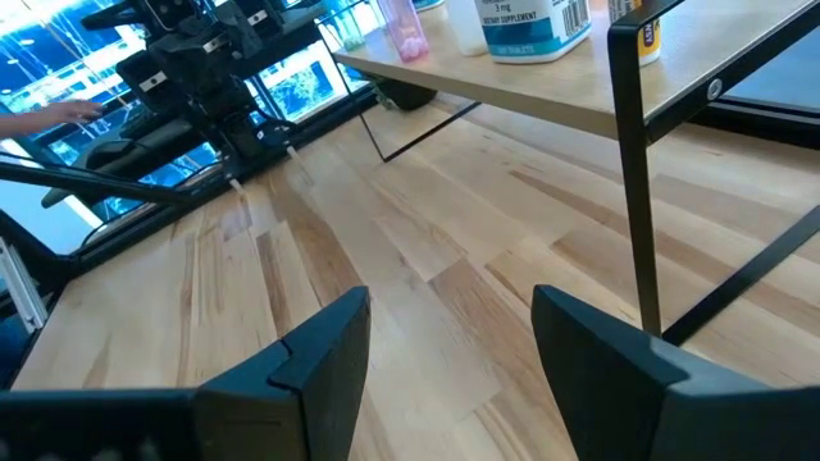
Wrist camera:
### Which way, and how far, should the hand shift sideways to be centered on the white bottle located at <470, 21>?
Right: 2.2cm

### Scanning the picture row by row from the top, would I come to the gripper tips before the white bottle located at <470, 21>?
No

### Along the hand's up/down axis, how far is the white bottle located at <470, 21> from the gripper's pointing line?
Up: 8.8cm

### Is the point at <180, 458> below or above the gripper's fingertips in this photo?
Below

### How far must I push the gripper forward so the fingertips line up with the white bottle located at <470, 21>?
About 18.9cm

